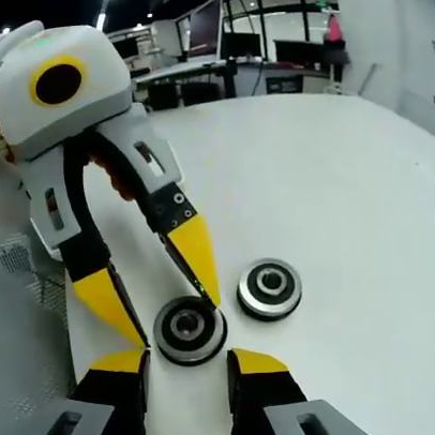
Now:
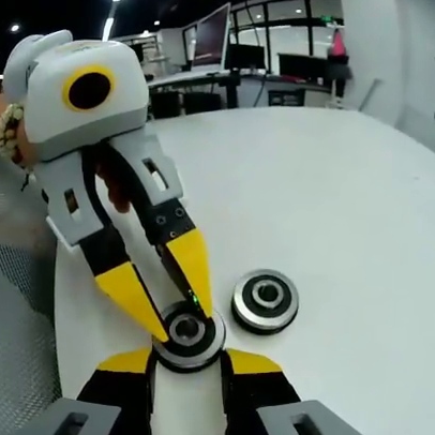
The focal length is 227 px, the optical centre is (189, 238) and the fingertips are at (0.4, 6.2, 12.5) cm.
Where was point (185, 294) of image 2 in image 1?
[193, 283]
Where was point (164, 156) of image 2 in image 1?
[157, 139]
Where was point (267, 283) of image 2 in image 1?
[270, 271]
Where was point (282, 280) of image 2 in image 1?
[285, 268]
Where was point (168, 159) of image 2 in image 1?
[162, 141]
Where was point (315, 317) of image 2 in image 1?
[318, 303]
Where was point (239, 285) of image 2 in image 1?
[244, 273]
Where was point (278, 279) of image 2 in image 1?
[281, 267]
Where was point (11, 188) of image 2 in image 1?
[12, 188]
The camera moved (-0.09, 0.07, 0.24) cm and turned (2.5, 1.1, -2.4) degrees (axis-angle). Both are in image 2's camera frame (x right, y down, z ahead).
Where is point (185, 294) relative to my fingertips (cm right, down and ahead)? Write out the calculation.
Match in image 1: (193, 283)
Lens distortion: small
Without the rotation = (193, 283) rotated by (-2.5, -1.1, 2.4) degrees = (187, 293)
Disparity in x = 187 − 185 = 2 px, too small to triangulate
Depth ≈ 13.1 cm
Right of the camera = (x − centre x) × depth ÷ focal length = (185 − 189) × 13.1 ÷ 227 = -0.2 cm
Down from the camera = (y − centre y) × depth ÷ focal length = (294 − 238) × 13.1 ÷ 227 = 3.2 cm
Offset = (right, down, depth) − fingertips = (-0.2, 3.2, 13.1) − (0.4, 6.2, 12.5) = (-0.6, -3.0, 0.6) cm
Would the fingertips close on that exact spot? no
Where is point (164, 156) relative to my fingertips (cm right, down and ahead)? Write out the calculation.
Match in image 1: (157, 139)
Lens distortion: small
Without the rotation = (157, 139) rotated by (-2.5, -1.1, 2.4) degrees = (157, 149)
Disparity in x = 157 − 164 = -7 px, too small to triangulate
Depth ≈ 13.5 cm
Right of the camera ≈ -1.6 cm
Down from the camera ≈ -5.1 cm
Offset = (right, down, depth) − fingertips = (-1.6, -5.1, 13.5) − (0.4, 6.2, 12.5) = (-2.0, -11.3, 1.0) cm
Would the fingertips close on that exact spot? no
